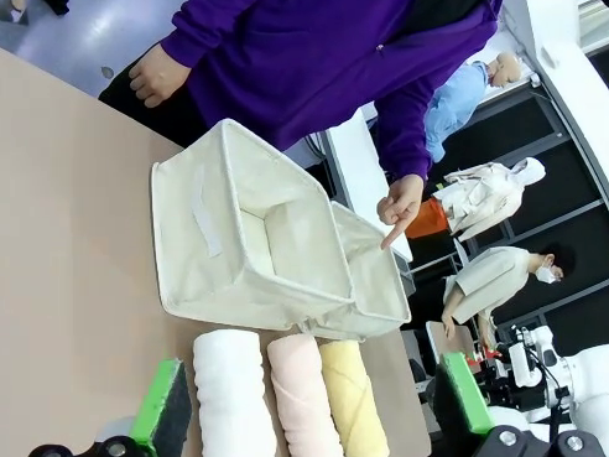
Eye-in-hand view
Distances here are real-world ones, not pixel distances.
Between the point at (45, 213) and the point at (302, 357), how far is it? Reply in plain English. Somewhere around 39.1 centimetres.
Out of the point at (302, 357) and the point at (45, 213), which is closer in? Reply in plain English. Looks like the point at (45, 213).
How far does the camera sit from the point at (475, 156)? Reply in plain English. I'd say 465.8 centimetres.
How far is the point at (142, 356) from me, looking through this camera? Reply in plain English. 45.1 centimetres from the camera.
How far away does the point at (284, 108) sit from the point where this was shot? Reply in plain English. I'd estimate 72.7 centimetres.
